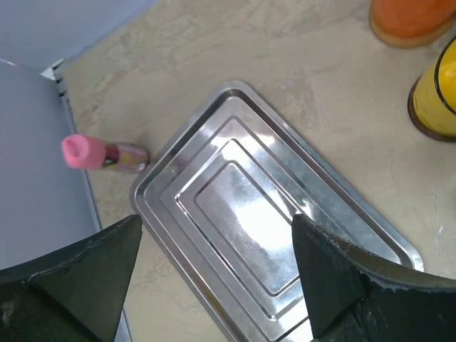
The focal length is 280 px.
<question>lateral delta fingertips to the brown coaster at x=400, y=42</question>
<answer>0.205m right</answer>
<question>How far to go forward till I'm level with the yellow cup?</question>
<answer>0.136m</answer>
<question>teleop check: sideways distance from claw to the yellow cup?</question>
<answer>0.190m right</answer>
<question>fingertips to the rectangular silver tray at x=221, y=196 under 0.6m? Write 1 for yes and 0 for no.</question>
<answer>1</answer>
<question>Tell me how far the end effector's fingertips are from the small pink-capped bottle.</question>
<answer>0.250m</answer>
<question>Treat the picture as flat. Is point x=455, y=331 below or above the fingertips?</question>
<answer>below</answer>
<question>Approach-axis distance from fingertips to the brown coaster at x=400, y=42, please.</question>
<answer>0.243m</answer>
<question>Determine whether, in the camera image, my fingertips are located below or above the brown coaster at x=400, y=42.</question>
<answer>below</answer>
